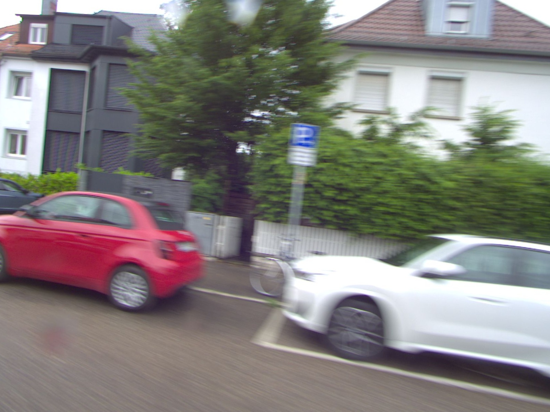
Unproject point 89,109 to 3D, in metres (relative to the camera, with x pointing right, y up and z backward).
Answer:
(-9.53, 4.77, -17.06)

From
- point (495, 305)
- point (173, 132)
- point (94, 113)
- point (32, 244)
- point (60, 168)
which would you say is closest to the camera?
point (495, 305)

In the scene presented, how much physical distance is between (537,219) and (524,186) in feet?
2.39

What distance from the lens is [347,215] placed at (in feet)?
26.6

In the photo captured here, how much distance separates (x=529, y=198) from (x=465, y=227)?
1.31 m

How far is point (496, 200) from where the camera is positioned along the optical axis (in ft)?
24.9

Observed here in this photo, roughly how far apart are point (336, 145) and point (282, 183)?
1.57 m

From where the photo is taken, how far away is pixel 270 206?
8304 millimetres

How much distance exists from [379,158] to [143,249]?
5818 mm

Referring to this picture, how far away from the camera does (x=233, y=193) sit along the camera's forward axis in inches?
435

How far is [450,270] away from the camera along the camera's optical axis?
3.82 m

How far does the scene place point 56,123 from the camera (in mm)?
17572

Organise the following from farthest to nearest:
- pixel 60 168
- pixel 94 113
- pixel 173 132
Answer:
1. pixel 60 168
2. pixel 94 113
3. pixel 173 132

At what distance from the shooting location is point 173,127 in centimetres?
1074

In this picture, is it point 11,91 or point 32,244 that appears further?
point 11,91

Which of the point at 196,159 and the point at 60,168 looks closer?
the point at 196,159

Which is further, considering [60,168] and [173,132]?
[60,168]

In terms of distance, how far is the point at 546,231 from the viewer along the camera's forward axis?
7504mm

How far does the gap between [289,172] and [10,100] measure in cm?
1832

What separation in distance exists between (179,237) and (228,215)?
6152mm

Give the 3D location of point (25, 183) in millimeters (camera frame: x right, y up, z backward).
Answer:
(-10830, 958, -14195)

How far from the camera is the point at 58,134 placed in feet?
57.9

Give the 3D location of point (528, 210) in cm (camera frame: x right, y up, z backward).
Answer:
(549, -10, -767)
